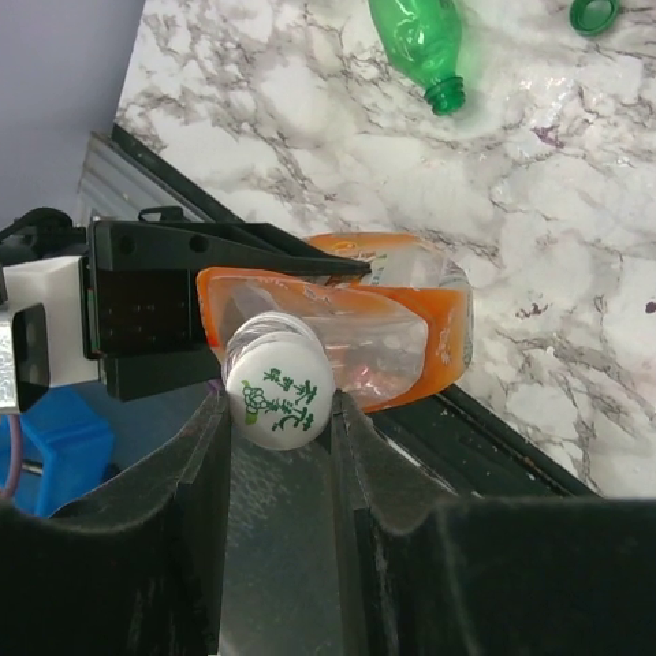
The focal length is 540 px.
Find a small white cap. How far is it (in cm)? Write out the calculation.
Location: (279, 381)
Endpoints: (270, 334), (292, 448)
Apparent size = sqrt((292 - 270)**2 + (448 - 334)**2) = 116 px
Actual size ~ 3.1 cm
Depth = focal length * actual size / apparent size = 540 * 3.1 / 116 = 14.4 cm
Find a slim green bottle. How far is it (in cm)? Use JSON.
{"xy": [418, 30], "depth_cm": 39.9}
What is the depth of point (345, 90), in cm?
50.4
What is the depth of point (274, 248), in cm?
26.7
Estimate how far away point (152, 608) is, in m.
0.062
